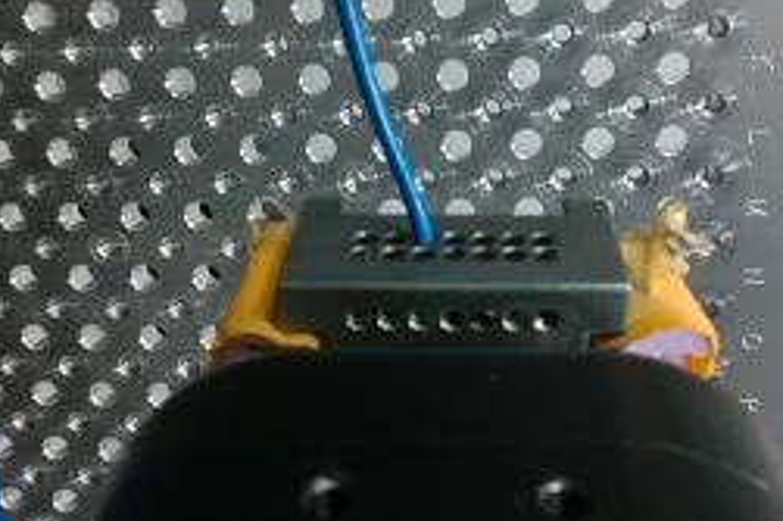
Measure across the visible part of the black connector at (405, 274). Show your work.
True size ≈ 4.6 cm
Endpoints: (282, 273), (628, 277)
Size in the image = √((628 - 282)² + (277 - 273)²) = 346 px
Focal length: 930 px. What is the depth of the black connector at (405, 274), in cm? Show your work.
Depth = focal length × true size / size in the image = 930 × 4.6 / 346 = 12.4 cm
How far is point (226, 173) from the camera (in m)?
0.28
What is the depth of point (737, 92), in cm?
25.3
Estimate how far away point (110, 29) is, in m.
0.27
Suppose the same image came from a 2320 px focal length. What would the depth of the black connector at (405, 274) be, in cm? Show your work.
Depth = focal length × true size / size in the image = 2320 × 4.6 / 346 = 30.8 cm
